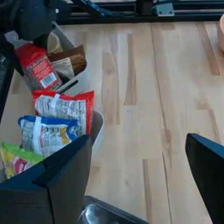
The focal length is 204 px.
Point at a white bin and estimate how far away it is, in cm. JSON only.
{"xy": [97, 127], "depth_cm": 40.0}
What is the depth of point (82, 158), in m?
0.088
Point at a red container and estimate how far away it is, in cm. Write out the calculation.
Position in the image: (38, 67)
Endpoints: (24, 74), (49, 61)
Apparent size = √((49 − 24)² + (74 − 61)²) = 28 px
Actual size ≈ 5.2 cm
Distance = focal length × actual size ÷ apparent size = 204 × 5.2 ÷ 28 = 37.9 cm
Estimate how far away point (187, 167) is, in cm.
41.8
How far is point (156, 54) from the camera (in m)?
0.554
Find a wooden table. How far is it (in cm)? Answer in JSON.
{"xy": [175, 93], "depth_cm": 49.8}
